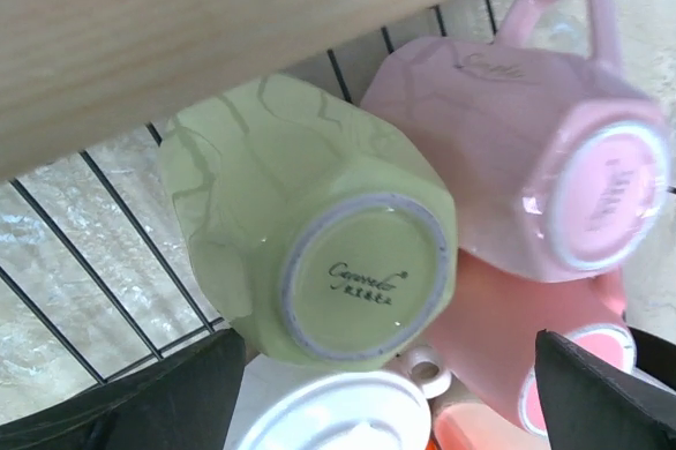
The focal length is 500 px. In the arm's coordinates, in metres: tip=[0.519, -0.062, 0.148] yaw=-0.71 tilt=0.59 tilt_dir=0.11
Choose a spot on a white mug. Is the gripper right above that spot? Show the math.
White mug: at (329, 429)
Where the gripper would land: (293, 208)
Error right in the picture ≈ -0.006 m (measured parallel to the ground, though from here the point appears right of the landing spot)
Error up in the picture ≈ -0.084 m
Picture right, in the arm's axes = (cos(yaw), sin(yaw)) = (cos(-0.71), sin(-0.71)) = (0.758, -0.652)
Picture up, in the arm's axes = (-sin(yaw), cos(yaw)) = (0.652, 0.758)
Move = error right · picture right + error up · picture up = -0.006 · (0.758, -0.652) + (-0.084) · (0.652, 0.758) = (-0.059, -0.060) m
Target = tip + move = (0.519, -0.062) + (-0.059, -0.060) = (0.460, -0.122) m
Length of the move = √((-0.059)² + (-0.060)²) = 0.084 m
Lined up (within 0.02 m)? 0.084 ≥ 0.02, so no
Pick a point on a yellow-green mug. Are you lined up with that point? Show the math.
Yellow-green mug: at (313, 201)
Where the gripper would land: (293, 208)
Error right in the picture ≈ -0.021 m (measured parallel to the ground, though from here the point appears right of the landing spot)
Error up in the picture ≈ 0.048 m
Picture right, in the arm's axes = (cos(yaw), sin(yaw)) = (cos(-0.71), sin(-0.71)) = (0.758, -0.652)
Picture up, in the arm's axes = (-sin(yaw), cos(yaw)) = (0.652, 0.758)
Move = error right · picture right + error up · picture up = -0.021 · (0.758, -0.652) + 0.048 · (0.652, 0.758) = (0.015, 0.050) m
Target = tip + move = (0.519, -0.062) + (0.015, 0.050) = (0.534, -0.012) m
Length of the move = √(0.015² + 0.050²) = 0.052 m
Lined up (within 0.02 m)? 0.052 ≥ 0.02, so no
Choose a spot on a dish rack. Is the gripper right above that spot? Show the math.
Dish rack: at (34, 110)
Where the gripper would land: (293, 208)
Error right in the picture ≈ -0.056 m
Error up in the picture ≈ 0.077 m
Picture right, in the arm's axes = (cos(yaw), sin(yaw)) = (cos(-0.71), sin(-0.71)) = (0.758, -0.652)
Picture up, in the arm's axes = (-sin(yaw), cos(yaw)) = (0.652, 0.758)
Move = error right · picture right + error up · picture up = -0.056 · (0.758, -0.652) + 0.077 · (0.652, 0.758) = (0.008, 0.095) m
Target = tip + move = (0.519, -0.062) + (0.008, 0.095) = (0.527, 0.033) m
Length of the move = √(0.008² + 0.095²) = 0.095 m
Lined up (within 0.02 m)? 0.095 ≥ 0.02, so no
